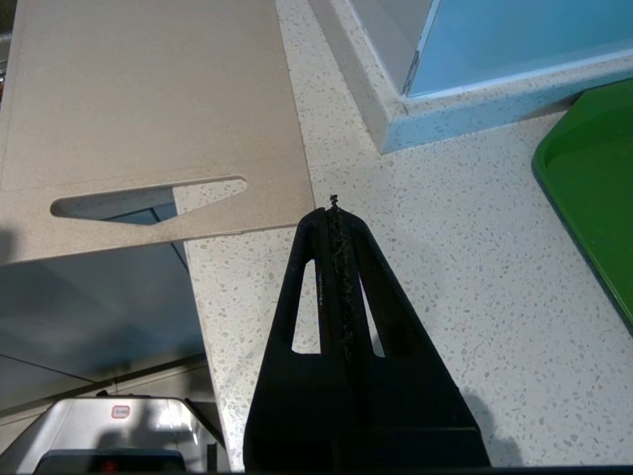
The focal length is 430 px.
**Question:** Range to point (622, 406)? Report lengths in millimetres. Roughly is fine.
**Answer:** Roughly 287 mm

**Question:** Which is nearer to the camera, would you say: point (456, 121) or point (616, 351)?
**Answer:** Point (616, 351)

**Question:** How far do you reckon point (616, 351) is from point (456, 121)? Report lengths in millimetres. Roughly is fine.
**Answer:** Roughly 199 mm

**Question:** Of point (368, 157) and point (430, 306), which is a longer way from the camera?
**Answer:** Point (368, 157)

